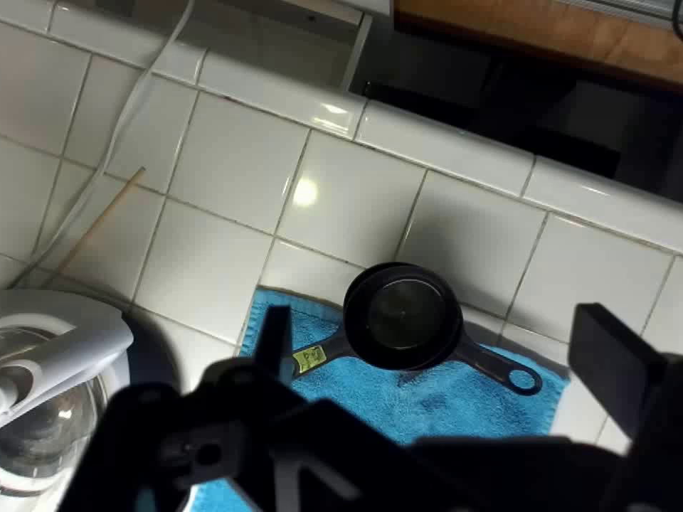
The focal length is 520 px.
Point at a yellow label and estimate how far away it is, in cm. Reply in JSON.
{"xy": [311, 358], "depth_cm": 44.2}
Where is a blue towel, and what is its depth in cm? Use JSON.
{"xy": [443, 400], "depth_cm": 46.9}
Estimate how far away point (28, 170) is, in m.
0.520
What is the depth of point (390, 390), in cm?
47.5
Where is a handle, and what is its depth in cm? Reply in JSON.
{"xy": [494, 365], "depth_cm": 43.2}
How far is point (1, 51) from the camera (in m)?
0.516
